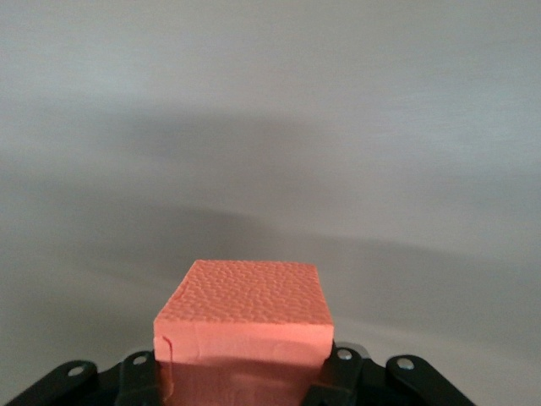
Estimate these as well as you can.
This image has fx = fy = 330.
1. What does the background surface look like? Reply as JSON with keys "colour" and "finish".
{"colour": "grey", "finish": "smooth, slightly shiny"}
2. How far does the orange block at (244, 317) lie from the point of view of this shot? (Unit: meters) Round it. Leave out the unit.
0.11
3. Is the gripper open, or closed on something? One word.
Closed
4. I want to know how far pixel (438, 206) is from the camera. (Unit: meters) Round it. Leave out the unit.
0.24
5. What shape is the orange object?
It is a box-like block with flat faces.
